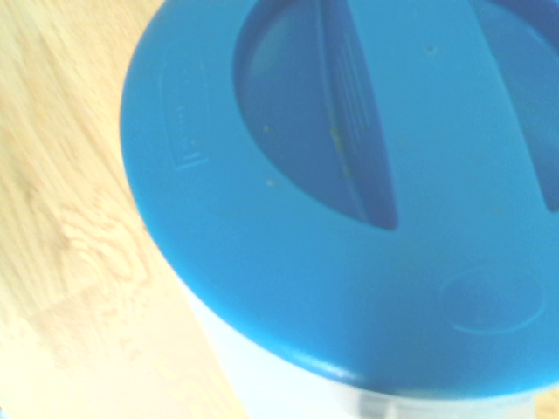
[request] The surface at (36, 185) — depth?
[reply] Approx. 13.8 in
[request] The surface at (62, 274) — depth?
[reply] Approx. 13.9 in
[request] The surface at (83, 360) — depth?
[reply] Approx. 14.3 in
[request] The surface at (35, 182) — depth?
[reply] Approx. 13.8 in
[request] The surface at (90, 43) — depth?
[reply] Approx. 13.7 in
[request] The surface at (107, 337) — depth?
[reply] Approx. 14.2 in
